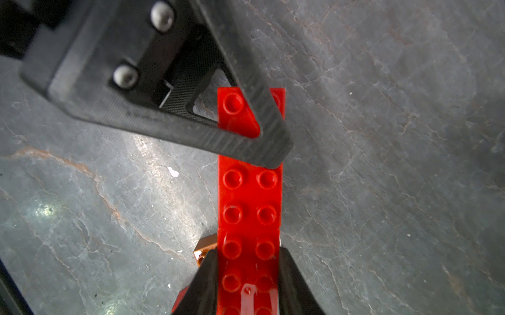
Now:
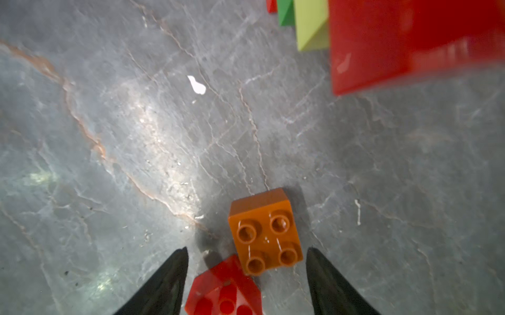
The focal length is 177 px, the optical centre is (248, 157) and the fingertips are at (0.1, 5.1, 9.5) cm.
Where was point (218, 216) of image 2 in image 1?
[191, 249]
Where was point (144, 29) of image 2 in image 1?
[141, 143]
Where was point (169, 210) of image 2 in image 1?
[161, 248]
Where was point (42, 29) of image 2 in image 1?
[82, 148]
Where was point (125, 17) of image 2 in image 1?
[129, 138]
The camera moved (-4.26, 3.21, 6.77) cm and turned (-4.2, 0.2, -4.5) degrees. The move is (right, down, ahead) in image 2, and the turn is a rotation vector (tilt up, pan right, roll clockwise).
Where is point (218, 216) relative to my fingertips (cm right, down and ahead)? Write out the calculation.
In image 1: (191, 249)
Lens distortion: small
Without the rotation = (191, 249) rotated by (4.2, -0.2, 4.5) degrees = (186, 229)
Shift in x = 186 − 218 = -32 px
Pixels from centre = 186 − 248 = -62 px
Depth = (focal length × move right − pixels from centre × move ahead) ÷ shift = (177 × (-4.26) − (-62) × 6.77) ÷ (-32) = (-754.02 − (-419.74)) ÷ (-32) = -334.28 ÷ (-32) = 10.4 cm
Right of the camera ≈ -1.7 cm
Down from the camera ≈ 3.2 cm
From the fingertips = (right, down, depth) − fingertips = (-1.7, 3.2, 10.4) − (0.1, 5.1, 9.5) = (-1.8, -1.9, 0.9) cm
Between the fingers? no
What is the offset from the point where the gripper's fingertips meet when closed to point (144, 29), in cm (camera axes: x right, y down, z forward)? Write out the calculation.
In image 1: (141, 143)
Lens distortion: small
Without the rotation = (141, 143) rotated by (4.2, -0.2, 4.5) degrees = (141, 121)
Shift in y = 121 − 29 = 92 px
Pixels from centre = 121 − 157 = -36 px
Depth = (focal length × move down − pixels from centre × move ahead) ÷ shift = (177 × 3.21 − (-36) × 6.77) ÷ 92 = (568.17 − (-243.72)) ÷ 92 = 811.89 ÷ 92 = 8.8 cm
Right of the camera ≈ -5.2 cm
Down from the camera ≈ -6.0 cm
From the fingertips = (right, down, depth) − fingertips = (-5.2, -6.0, 8.8) − (0.1, 5.1, 9.5) = (-5.3, -11.1, -0.7) cm
Between the fingers? no
